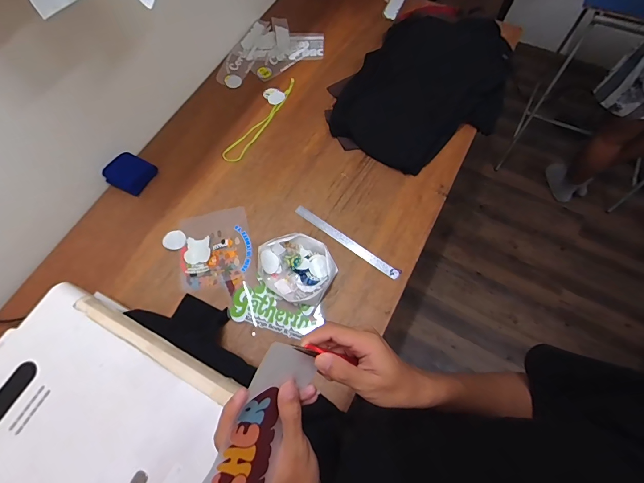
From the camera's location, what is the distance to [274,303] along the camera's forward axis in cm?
83.9

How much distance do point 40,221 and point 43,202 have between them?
0.053 metres

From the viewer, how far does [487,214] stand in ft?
5.860

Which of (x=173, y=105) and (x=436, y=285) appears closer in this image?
(x=173, y=105)

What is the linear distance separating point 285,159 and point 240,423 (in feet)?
2.763

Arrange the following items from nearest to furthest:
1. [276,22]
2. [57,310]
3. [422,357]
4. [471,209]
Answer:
1. [57,310]
2. [276,22]
3. [422,357]
4. [471,209]

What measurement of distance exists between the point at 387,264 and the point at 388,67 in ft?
2.035

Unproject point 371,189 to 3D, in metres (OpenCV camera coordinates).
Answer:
(0.147, -0.154, 0.970)

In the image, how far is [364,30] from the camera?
1.268 m

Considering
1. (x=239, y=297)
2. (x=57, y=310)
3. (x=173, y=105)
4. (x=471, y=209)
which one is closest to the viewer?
(x=57, y=310)

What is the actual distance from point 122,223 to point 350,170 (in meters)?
0.683

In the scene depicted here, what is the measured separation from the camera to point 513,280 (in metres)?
1.654

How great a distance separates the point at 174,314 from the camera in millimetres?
816

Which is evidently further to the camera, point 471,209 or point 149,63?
point 471,209

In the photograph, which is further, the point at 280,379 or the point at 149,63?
the point at 149,63

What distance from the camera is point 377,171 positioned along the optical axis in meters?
0.987

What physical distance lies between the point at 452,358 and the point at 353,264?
955 mm

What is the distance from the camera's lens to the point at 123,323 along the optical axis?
0.666m

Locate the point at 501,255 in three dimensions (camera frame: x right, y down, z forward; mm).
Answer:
(927, 70, 1701)

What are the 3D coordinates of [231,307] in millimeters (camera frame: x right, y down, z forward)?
(-228, 165, 830)

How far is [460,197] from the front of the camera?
1.793 m

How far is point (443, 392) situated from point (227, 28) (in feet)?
4.309

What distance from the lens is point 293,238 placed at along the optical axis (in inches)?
34.28
